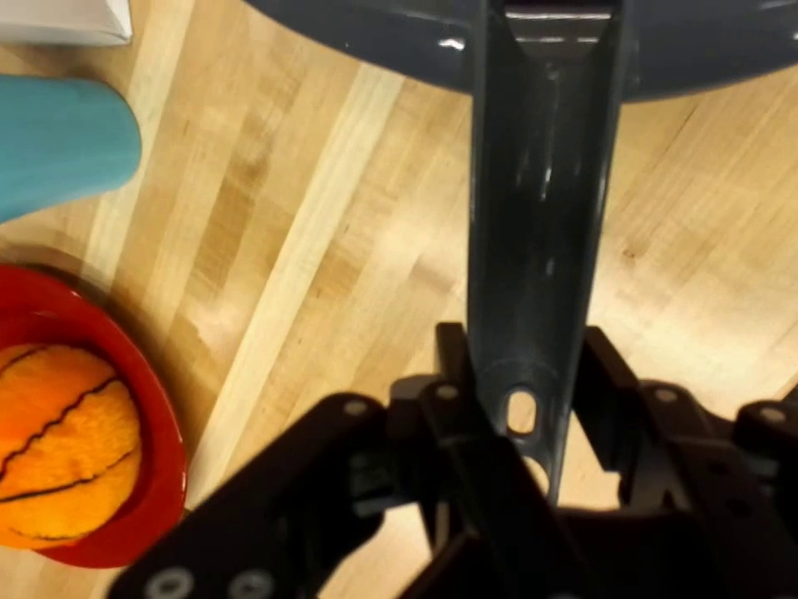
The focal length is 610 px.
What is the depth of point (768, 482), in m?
0.115
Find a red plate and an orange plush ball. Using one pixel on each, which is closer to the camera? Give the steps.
Red plate: at (167, 465), depth ≈ 44.7 cm
Orange plush ball: at (35, 450), depth ≈ 37.7 cm
Comparison: 37.7 < 44.7
Answer: orange plush ball
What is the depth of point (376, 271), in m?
0.370
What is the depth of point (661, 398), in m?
0.125
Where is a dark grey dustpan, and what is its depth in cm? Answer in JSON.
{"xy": [541, 208], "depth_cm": 15.9}
